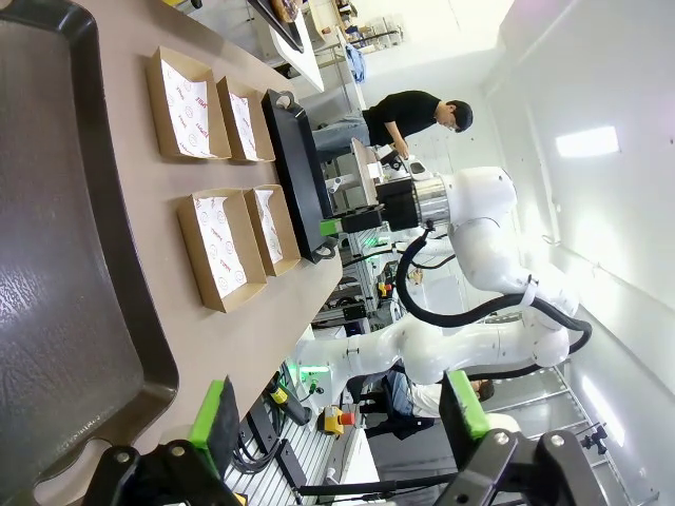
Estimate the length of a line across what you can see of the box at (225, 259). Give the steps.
Real size ≈ 15.5 cm
Edge pixels: (206, 191), (238, 306)
Size in pixels = √((238 − 206)² + (306 − 191)²) = 119 px
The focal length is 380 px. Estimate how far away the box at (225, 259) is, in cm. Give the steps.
Distance from the camera = focal length × real size ÷ size in pixels = 380 × 15.5 ÷ 119 = 49.5 cm
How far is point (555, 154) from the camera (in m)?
3.22
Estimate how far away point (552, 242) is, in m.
3.71
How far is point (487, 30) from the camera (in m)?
3.80
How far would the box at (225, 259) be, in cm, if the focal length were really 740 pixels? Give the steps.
Distance from the camera = focal length × real size ÷ size in pixels = 740 × 15.5 ÷ 119 = 96.4 cm
